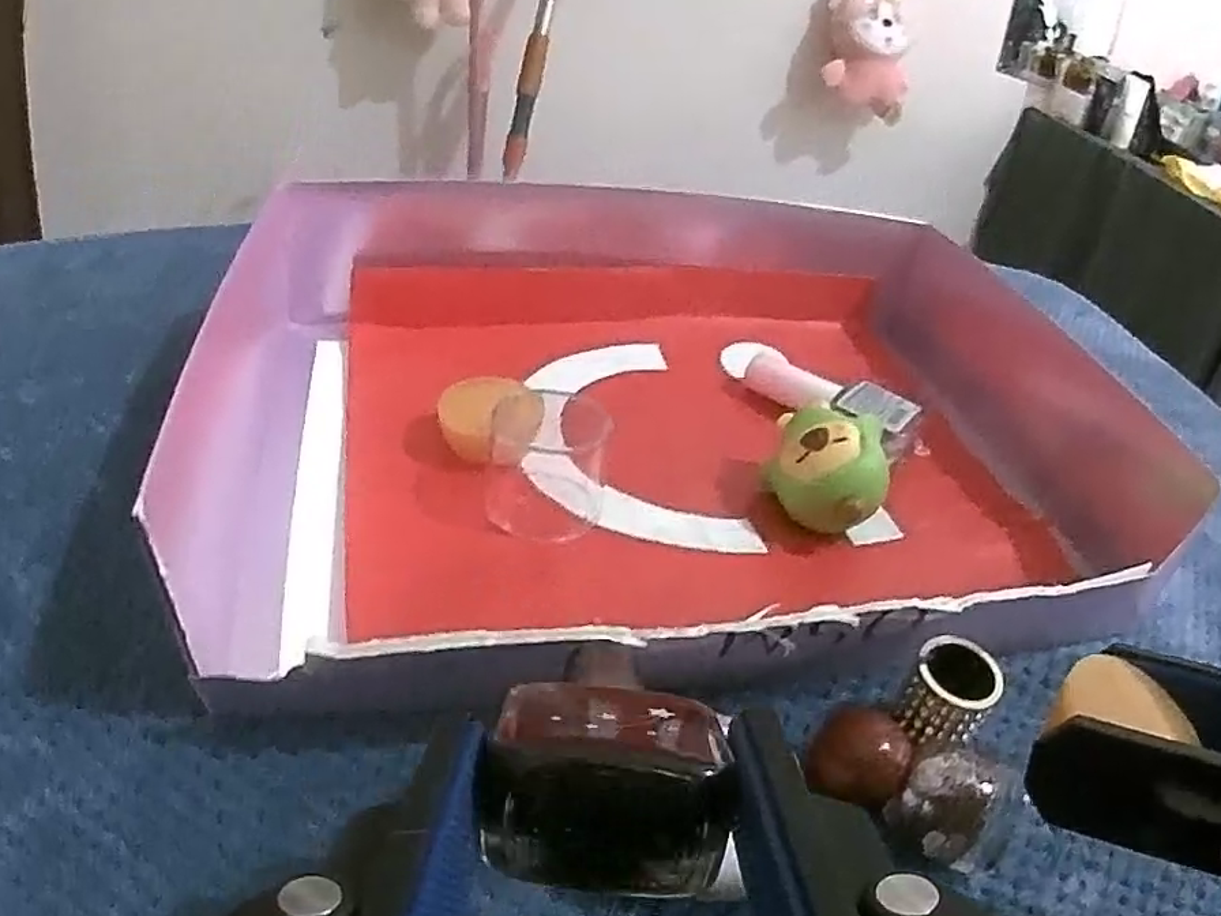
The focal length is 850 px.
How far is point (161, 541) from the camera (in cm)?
16.4
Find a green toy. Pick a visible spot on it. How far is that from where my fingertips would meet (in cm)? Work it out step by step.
Where the fingertips would meet: at (600, 742), depth ≈ 13.1 cm
Green toy: at (825, 470), depth ≈ 27.0 cm
Forward = object depth - fingertip depth = 27.0 - 13.1 = 13.9 cm
Right of the fingertips ≈ 7.3 cm
Down from the fingertips ≈ -5.2 cm
Total distance = √(forward² + right² + down²) = √(13.9² + 7.3² + (-5.2)²) = 16.5 cm
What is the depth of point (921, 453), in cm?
33.5
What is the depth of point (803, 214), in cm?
37.1
